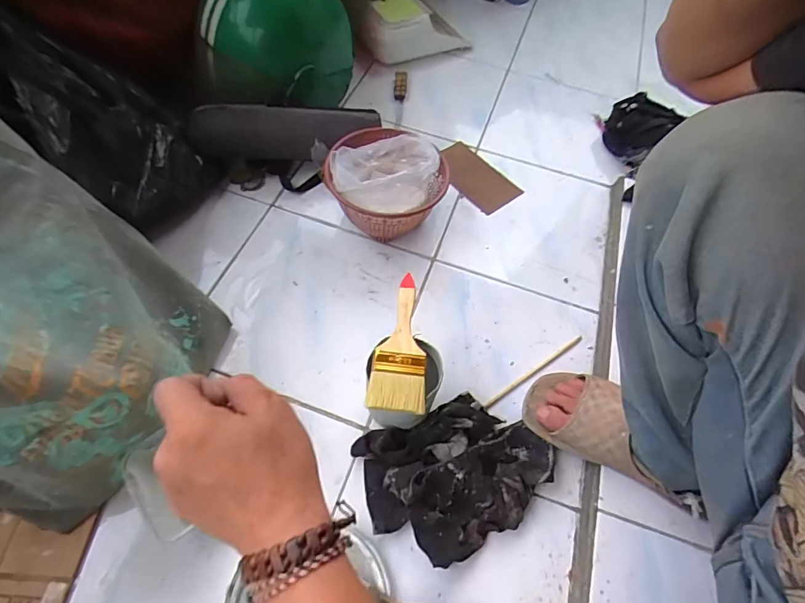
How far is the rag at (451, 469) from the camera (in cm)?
52.6
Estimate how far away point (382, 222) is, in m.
0.635
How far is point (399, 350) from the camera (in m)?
0.481
